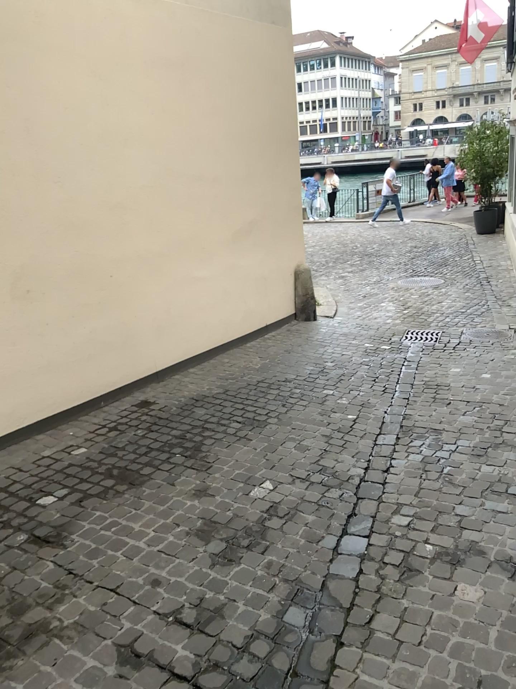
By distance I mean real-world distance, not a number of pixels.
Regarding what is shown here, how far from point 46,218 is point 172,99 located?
1.65 m

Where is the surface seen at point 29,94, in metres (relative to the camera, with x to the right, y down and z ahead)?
(-1.48, -1.58, 3.75)

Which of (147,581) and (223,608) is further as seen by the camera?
(147,581)

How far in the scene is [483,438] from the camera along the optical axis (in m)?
3.68

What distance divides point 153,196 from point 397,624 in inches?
147

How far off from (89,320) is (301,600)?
2809 mm

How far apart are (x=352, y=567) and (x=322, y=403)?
1.99 metres

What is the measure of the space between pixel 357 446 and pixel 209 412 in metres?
1.21

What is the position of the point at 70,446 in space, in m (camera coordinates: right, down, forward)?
(-1.23, 0.72, 3.80)

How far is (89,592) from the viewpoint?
2395 mm

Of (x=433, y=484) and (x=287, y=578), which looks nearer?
(x=287, y=578)

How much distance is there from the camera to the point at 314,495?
3.11 m

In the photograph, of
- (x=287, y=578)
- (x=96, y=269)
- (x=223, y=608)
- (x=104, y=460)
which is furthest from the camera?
(x=96, y=269)

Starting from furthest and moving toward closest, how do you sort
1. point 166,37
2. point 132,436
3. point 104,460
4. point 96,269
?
point 166,37 → point 96,269 → point 132,436 → point 104,460

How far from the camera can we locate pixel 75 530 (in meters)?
2.84

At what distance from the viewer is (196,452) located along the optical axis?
3684mm

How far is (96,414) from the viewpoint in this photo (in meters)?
4.34

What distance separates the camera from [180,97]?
16.1 ft

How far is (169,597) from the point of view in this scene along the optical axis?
234 centimetres

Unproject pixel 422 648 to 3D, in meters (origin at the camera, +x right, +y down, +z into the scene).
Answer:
(0.58, 1.09, 2.02)

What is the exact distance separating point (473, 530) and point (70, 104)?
3.68 meters

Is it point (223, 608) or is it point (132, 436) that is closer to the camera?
point (223, 608)

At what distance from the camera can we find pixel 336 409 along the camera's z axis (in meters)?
4.30
